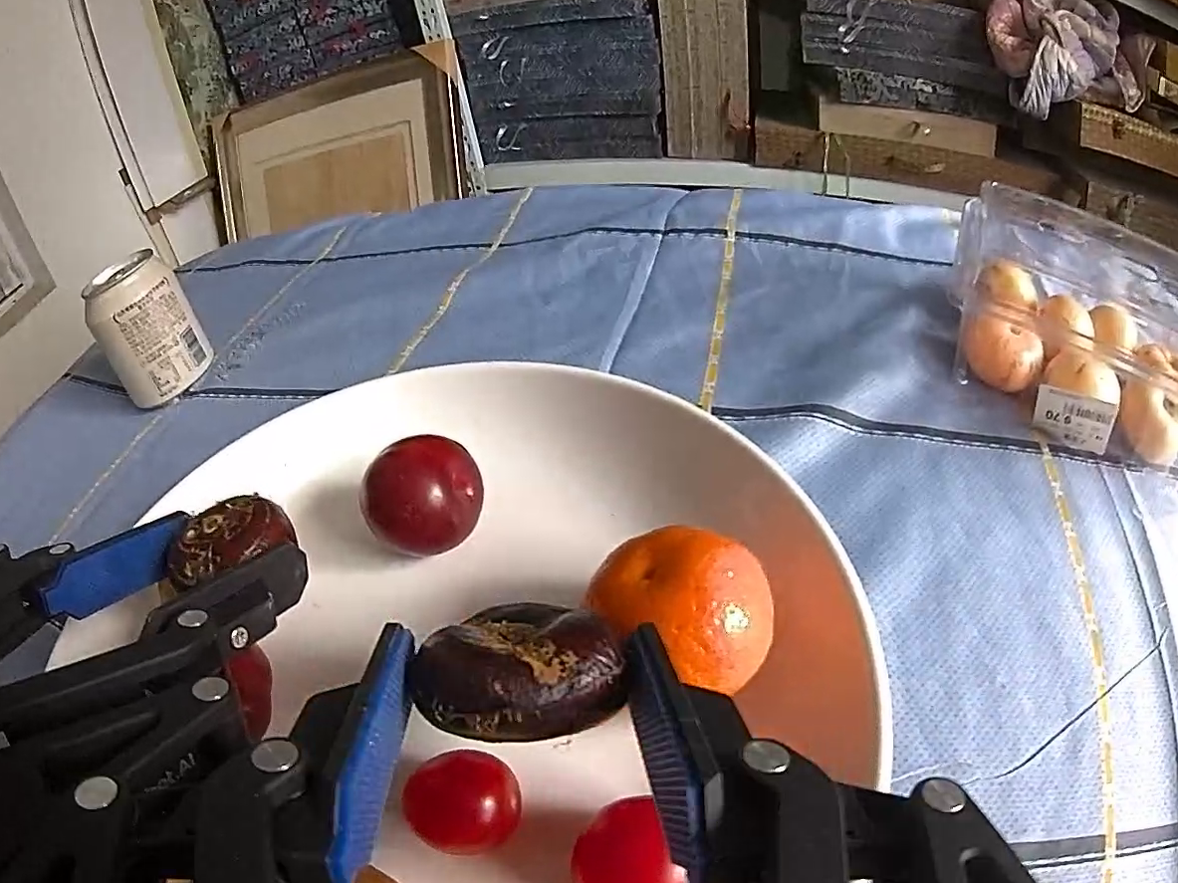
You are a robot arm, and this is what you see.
[request] Teleop here, how wide is the red fruit @ column 424, row 483 so I can set the jaws? No need to be exact. Reply in plain English.
[reply] The red fruit @ column 424, row 483 measures 40 mm across.
[request] nearer the camera? the red fruit @ column 424, row 483 or the metal can @ column 141, row 321
Reply in plain English.
[reply] From the camera's viewpoint, the closer of the red fruit @ column 424, row 483 and the metal can @ column 141, row 321 is the red fruit.
[request] What's farther from the viewpoint: the red tomato @ column 628, row 882 or the white plate @ column 601, row 483? Reply in plain English.
[reply] From the camera's viewpoint, the farther of the red tomato @ column 628, row 882 and the white plate @ column 601, row 483 is the white plate.
[request] distance from the red tomato @ column 628, row 882 to the white plate @ column 601, row 483? No need to be exact. Reply in plain English.
[reply] The red tomato @ column 628, row 882 and the white plate @ column 601, row 483 sit about 132 mm from each other.
